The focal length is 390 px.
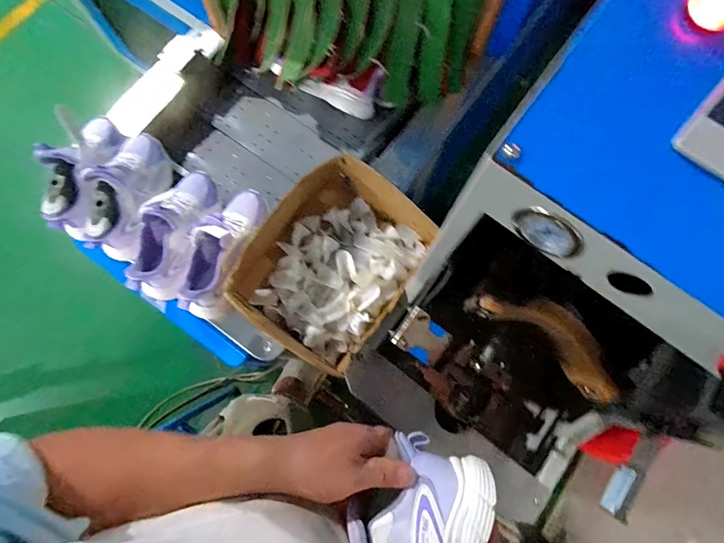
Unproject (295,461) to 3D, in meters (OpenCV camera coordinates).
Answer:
(-0.063, 0.180, 0.371)

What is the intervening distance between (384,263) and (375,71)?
38.7 centimetres

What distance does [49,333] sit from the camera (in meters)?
1.552

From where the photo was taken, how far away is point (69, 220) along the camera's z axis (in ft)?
2.281

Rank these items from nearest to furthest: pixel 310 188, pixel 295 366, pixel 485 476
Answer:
pixel 485 476
pixel 310 188
pixel 295 366

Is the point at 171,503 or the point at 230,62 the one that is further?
the point at 230,62

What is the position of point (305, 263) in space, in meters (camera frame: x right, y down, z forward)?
(-0.102, -0.015, 0.700)

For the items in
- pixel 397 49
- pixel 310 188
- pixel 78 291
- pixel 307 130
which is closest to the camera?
pixel 310 188

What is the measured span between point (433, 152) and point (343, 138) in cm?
19.3

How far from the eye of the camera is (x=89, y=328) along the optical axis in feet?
5.285

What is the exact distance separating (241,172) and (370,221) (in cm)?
33.8

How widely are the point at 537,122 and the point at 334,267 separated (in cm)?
46.4

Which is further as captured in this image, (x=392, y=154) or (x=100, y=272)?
(x=100, y=272)

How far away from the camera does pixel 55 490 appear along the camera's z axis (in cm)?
30.5

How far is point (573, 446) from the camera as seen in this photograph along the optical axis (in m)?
0.632

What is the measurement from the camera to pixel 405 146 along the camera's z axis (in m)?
0.812

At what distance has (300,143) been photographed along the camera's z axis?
0.847 m

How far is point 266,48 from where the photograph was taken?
2.606 ft

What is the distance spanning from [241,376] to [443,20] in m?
1.222

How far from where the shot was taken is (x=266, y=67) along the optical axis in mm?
803

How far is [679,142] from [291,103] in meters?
0.741

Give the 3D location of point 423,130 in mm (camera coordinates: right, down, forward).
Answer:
(128, -290, 807)

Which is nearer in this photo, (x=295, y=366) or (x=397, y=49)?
(x=397, y=49)
